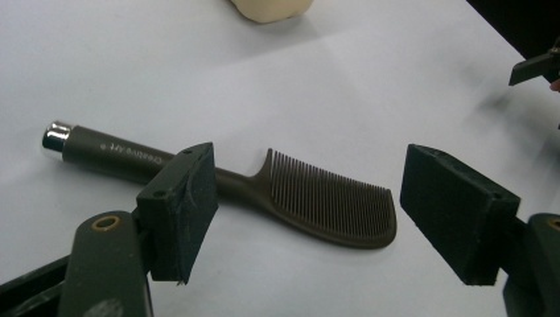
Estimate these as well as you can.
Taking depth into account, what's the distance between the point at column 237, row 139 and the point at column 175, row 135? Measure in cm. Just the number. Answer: 3.9
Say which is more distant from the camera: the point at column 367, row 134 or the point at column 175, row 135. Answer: point at column 367, row 134
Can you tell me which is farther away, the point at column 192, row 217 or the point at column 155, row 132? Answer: point at column 155, row 132
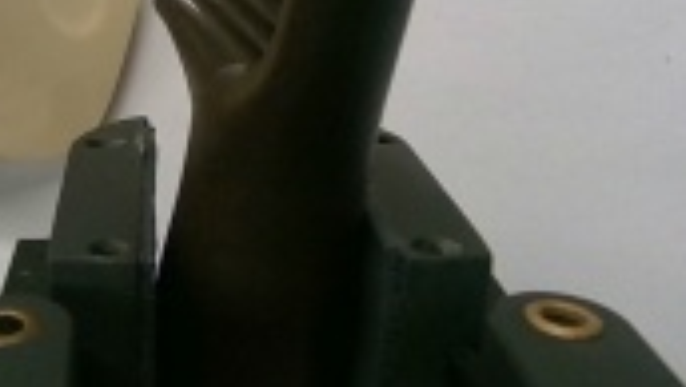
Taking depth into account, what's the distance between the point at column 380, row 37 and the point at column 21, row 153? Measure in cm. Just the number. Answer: 20.0
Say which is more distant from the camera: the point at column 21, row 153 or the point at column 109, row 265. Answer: point at column 21, row 153
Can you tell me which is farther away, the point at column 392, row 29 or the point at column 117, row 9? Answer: point at column 117, row 9
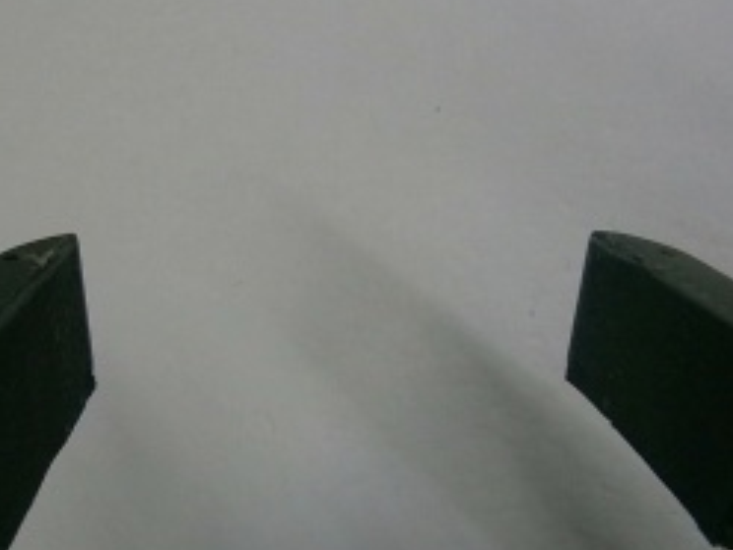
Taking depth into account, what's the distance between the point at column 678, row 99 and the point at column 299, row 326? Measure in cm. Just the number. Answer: 10.1
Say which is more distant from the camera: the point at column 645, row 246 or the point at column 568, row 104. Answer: point at column 568, row 104
